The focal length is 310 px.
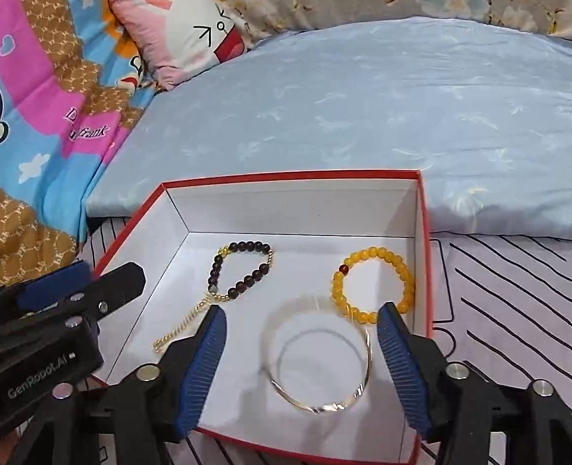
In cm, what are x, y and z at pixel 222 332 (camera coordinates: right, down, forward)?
(-2.4, 3.7, 11.1)

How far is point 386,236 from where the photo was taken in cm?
24.9

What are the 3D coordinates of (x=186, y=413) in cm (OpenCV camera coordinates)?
(-2.6, 4.6, 6.8)

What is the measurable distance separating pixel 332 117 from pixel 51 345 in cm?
36.5

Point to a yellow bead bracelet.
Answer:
(373, 281)

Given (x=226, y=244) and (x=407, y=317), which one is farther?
(x=226, y=244)

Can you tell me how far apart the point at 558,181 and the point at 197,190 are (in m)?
0.34

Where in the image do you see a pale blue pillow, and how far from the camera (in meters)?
(451, 108), 0.330 meters

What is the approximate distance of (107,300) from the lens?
0.12 m

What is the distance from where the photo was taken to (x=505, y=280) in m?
0.19

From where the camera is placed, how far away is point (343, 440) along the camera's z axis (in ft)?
0.48

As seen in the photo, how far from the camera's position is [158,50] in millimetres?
675

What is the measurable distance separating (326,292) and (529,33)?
1.00m

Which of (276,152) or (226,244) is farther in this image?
(276,152)

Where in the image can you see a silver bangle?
[320, 361]

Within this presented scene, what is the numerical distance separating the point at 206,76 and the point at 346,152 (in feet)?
1.93

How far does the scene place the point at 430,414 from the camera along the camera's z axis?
6.1cm

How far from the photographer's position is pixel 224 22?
0.79 metres

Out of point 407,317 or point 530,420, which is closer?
point 530,420

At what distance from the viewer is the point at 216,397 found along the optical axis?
0.19 metres
